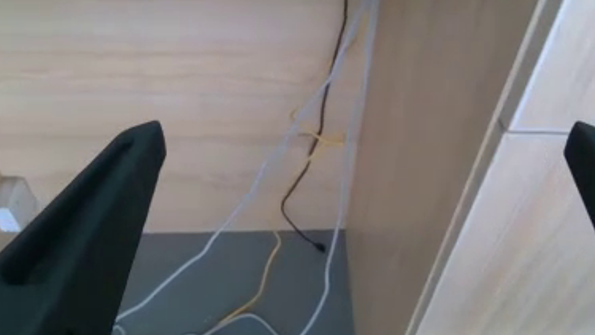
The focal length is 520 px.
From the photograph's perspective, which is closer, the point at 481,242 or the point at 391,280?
the point at 481,242

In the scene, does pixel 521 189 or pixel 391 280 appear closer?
pixel 521 189

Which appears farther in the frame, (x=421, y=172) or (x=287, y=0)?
(x=287, y=0)

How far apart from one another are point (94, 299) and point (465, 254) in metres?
0.47

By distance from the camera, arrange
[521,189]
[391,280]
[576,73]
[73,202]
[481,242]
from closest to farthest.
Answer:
1. [73,202]
2. [576,73]
3. [521,189]
4. [481,242]
5. [391,280]

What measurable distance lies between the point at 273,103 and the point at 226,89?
88 mm

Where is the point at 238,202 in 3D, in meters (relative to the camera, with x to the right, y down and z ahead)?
(-0.128, 0.078, 1.161)

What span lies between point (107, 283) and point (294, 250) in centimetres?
110.6

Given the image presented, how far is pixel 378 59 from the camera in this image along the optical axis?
81.9 cm

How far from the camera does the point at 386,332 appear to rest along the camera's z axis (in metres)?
0.79

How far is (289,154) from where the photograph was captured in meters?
1.05

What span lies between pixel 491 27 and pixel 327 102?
54.6 centimetres

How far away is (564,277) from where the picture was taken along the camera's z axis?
546 mm

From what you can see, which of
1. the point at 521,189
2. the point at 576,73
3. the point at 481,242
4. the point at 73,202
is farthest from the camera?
the point at 481,242

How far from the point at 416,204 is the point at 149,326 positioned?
70.2 cm

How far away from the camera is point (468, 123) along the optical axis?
46.3cm

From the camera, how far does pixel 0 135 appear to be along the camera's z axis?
1.01 metres

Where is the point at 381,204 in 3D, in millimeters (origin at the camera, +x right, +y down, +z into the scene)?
(132, 58, 821)

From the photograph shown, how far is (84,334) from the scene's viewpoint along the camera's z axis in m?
0.09

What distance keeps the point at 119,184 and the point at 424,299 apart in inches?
21.70

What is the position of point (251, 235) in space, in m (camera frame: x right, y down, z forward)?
(-0.104, 0.157, 1.209)

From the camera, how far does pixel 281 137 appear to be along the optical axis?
1.02m

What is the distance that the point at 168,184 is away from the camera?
111.2cm
